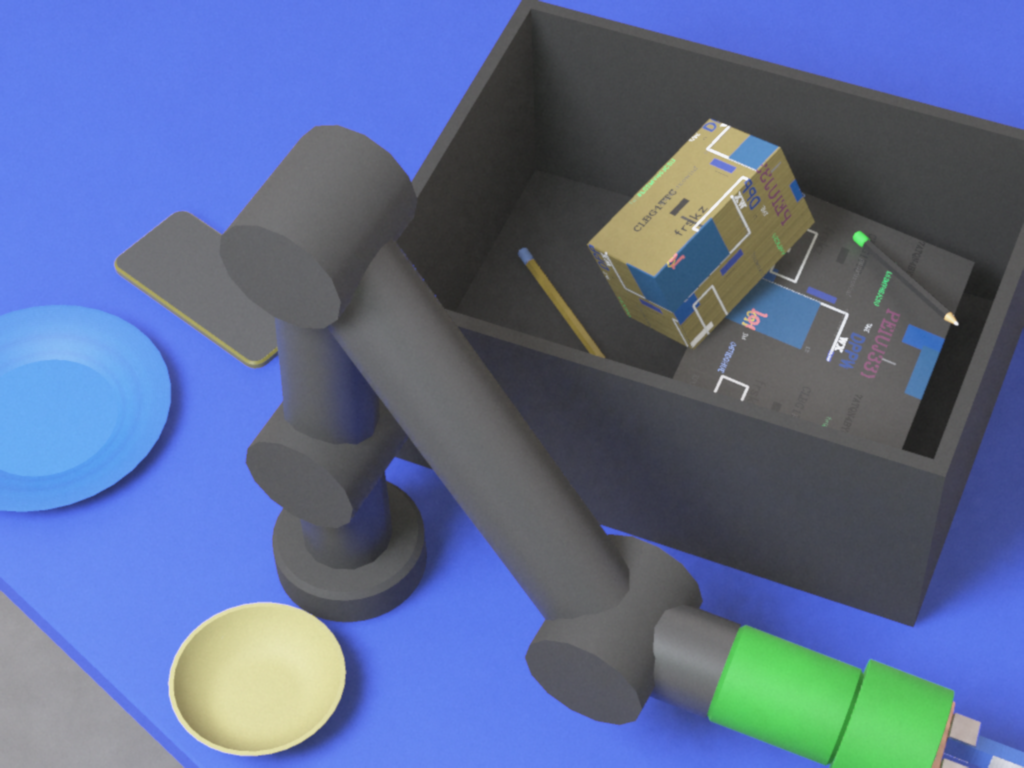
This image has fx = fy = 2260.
Distance from the box at pixel (702, 232) to the point at (726, 623)?

0.28 meters

Estimate the true distance between the pencil at pixel (904, 277) and the phone at pixel (199, 287).

0.52 meters

Looking at this photo, what's the depth of the pencil at pixel (904, 277)?

1.56 meters

For this image, determine the depth of the bowl at pixel (256, 679).

1.48 meters

